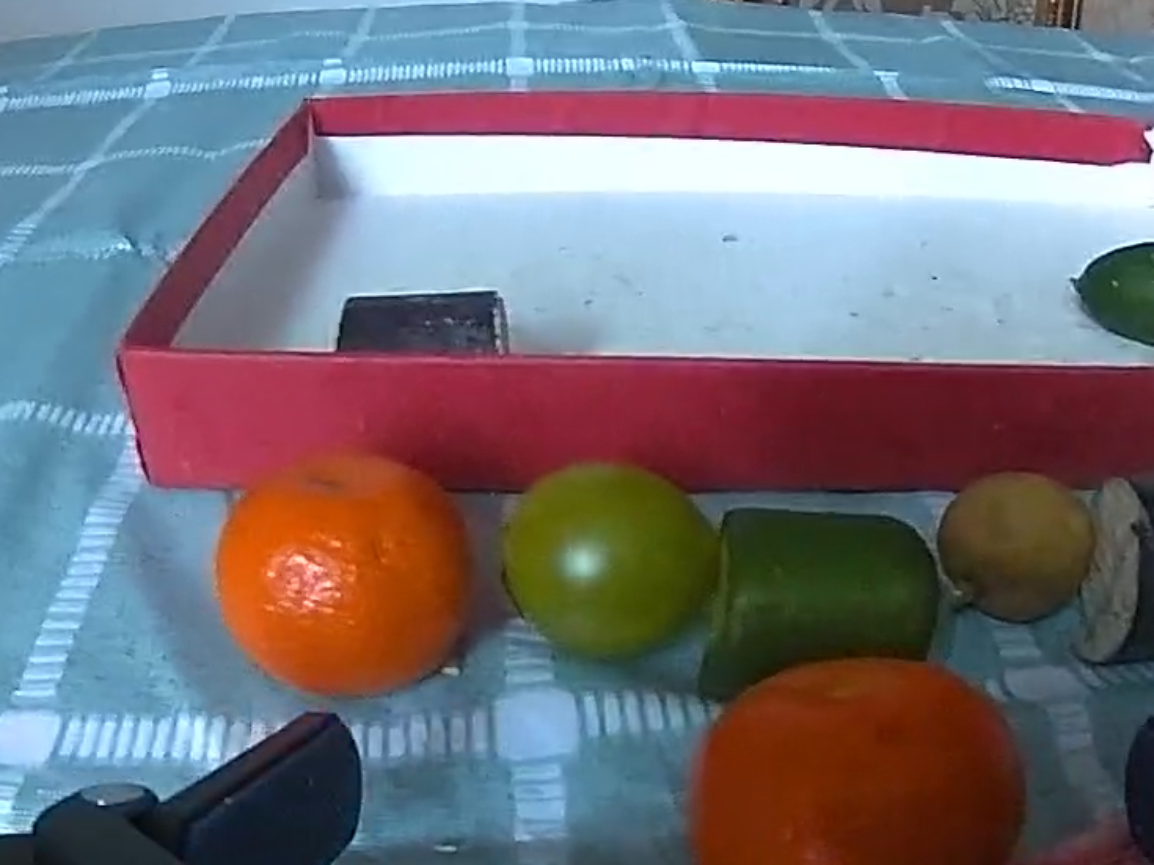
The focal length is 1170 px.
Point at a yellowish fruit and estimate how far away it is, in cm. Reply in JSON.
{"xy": [1016, 532], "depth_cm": 20.7}
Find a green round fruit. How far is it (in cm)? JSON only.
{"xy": [606, 554], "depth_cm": 18.8}
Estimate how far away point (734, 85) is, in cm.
53.4
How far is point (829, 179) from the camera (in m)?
0.403
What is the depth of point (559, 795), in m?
0.174
